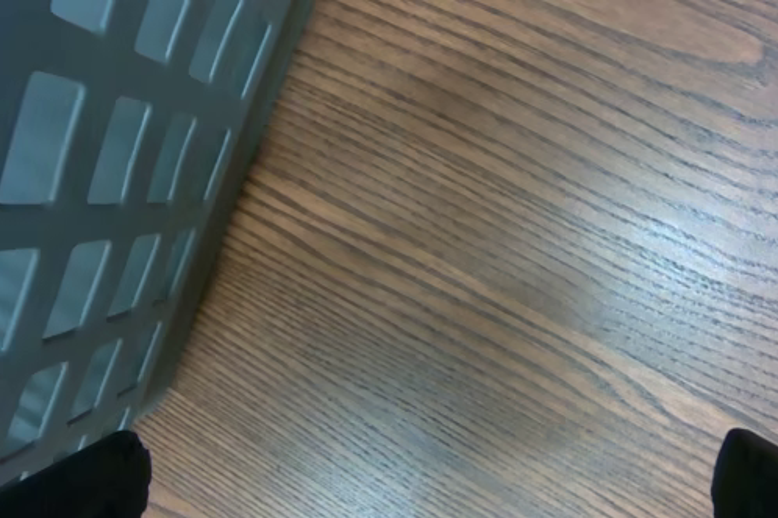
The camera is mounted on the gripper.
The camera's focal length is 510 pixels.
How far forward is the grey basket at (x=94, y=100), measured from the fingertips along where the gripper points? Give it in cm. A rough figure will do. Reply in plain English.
The grey basket at (x=94, y=100) lies ahead of the gripper tips, along the gripper axis, by 6 cm.
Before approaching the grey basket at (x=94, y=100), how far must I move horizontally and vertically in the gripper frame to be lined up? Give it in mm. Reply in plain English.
The sideways and vertical offset from the gripper's axis to the grey basket at (x=94, y=100) is 77 mm to the left and 58 mm up.
